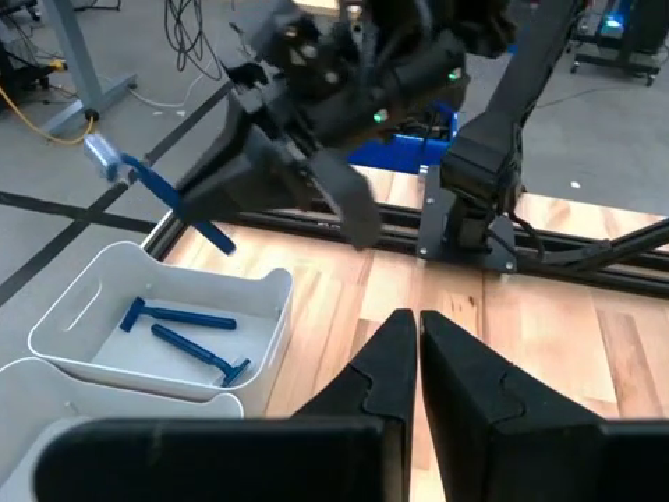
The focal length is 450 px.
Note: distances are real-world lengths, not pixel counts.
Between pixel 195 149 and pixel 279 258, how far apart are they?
189.6cm

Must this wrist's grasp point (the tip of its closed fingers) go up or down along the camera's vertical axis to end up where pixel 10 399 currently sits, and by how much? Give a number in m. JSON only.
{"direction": "down", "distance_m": 0.094}

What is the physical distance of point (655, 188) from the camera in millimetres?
2173

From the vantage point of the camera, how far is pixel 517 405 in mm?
60

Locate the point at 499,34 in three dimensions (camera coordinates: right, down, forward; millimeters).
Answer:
(109, -143, 288)

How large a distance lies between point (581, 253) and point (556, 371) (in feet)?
0.54

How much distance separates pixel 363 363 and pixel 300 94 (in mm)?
213

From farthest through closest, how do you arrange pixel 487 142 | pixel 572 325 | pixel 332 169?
pixel 572 325 > pixel 487 142 > pixel 332 169

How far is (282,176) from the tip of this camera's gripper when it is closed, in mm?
177

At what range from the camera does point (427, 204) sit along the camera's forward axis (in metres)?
0.62

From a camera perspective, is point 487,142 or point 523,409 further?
point 487,142

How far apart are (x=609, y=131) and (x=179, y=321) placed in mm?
2911

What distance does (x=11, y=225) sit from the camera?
184.8cm

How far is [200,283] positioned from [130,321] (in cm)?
7.9

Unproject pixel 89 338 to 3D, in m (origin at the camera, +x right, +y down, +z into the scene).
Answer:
(-0.232, 0.083, 0.452)

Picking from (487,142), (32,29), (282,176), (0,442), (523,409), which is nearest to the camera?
(523,409)

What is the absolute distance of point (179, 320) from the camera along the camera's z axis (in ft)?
1.59

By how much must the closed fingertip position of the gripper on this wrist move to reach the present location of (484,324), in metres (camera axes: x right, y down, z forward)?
(0.150, 0.063, 0.391)

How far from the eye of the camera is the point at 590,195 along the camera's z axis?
2.11 metres

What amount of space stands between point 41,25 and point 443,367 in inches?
156.52

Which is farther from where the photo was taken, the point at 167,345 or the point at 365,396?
the point at 167,345

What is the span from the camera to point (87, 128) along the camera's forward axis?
2391 mm

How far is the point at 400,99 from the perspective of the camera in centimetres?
27.8

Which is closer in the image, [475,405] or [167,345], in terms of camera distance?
[475,405]

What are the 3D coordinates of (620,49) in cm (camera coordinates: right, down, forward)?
(222.0, -156.6, 328.9)

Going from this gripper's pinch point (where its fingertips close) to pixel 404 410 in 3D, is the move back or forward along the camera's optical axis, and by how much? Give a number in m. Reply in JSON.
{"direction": "back", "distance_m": 0.045}

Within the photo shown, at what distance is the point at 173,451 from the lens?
3.6 cm
